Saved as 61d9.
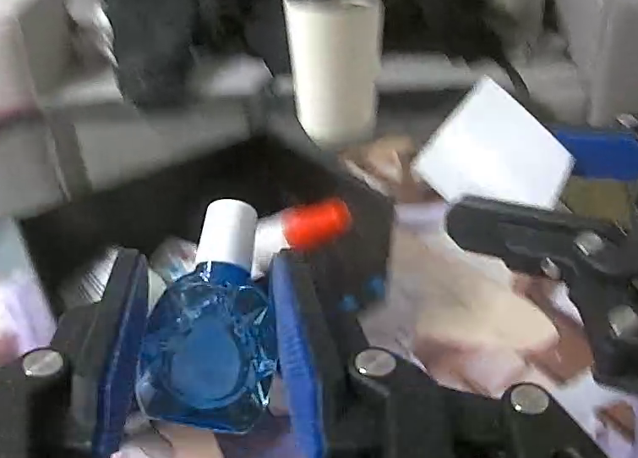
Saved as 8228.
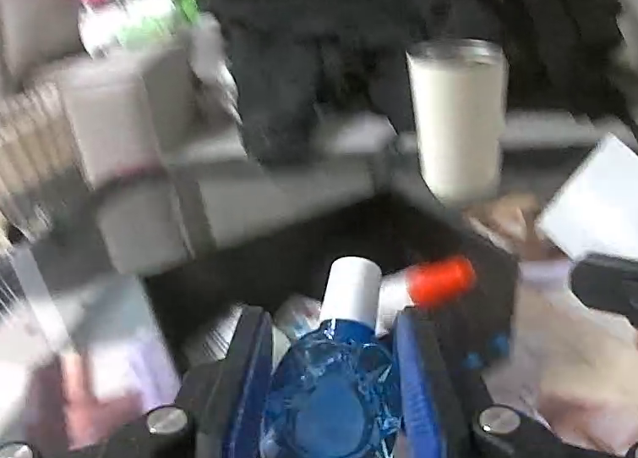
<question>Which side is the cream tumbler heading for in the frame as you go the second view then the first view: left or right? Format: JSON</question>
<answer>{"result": "left"}</answer>
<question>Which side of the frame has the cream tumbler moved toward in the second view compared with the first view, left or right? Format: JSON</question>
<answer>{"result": "right"}</answer>
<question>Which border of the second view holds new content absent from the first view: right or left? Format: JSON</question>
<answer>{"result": "left"}</answer>
